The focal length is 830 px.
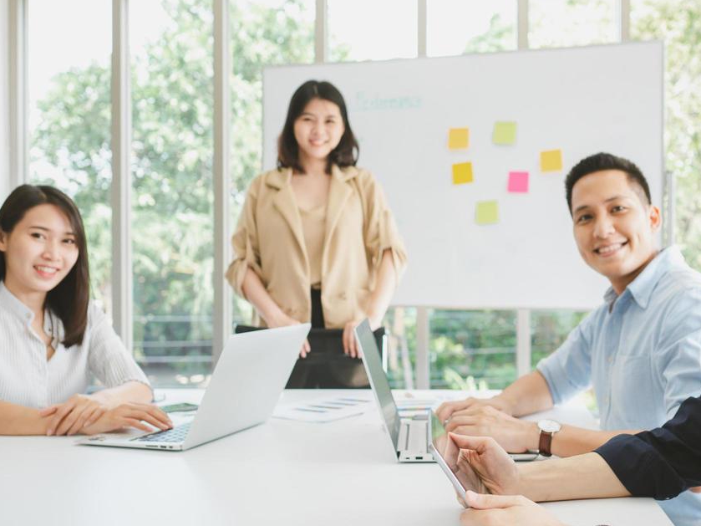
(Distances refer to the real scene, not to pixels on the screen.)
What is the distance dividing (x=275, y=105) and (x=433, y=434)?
2.63 metres

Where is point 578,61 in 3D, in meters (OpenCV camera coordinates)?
(1.02, -0.90, 3.68)

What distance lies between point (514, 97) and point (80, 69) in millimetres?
2195

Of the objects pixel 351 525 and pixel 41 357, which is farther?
pixel 41 357

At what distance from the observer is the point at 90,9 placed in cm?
435

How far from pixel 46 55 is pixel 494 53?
227cm

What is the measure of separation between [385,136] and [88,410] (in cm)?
239

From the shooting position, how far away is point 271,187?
321cm

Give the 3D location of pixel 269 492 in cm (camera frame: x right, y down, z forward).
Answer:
(-12, 35, 128)

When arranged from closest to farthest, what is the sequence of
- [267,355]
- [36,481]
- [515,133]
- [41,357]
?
[36,481] → [267,355] → [41,357] → [515,133]

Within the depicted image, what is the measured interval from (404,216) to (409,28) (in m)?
1.02

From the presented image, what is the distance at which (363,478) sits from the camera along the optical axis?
4.45 ft

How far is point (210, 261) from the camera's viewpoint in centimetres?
424

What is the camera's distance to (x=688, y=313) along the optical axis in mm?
1655

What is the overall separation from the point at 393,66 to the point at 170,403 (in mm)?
2217

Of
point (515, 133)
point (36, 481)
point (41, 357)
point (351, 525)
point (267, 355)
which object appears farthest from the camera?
point (515, 133)

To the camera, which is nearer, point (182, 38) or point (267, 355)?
point (267, 355)

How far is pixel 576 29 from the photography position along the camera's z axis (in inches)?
161

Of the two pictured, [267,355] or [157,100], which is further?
[157,100]

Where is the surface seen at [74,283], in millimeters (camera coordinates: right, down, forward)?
(-713, 53, 2223)

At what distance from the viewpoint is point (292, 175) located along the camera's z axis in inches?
127

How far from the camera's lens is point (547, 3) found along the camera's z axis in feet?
13.5

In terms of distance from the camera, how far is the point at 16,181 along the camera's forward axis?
431cm
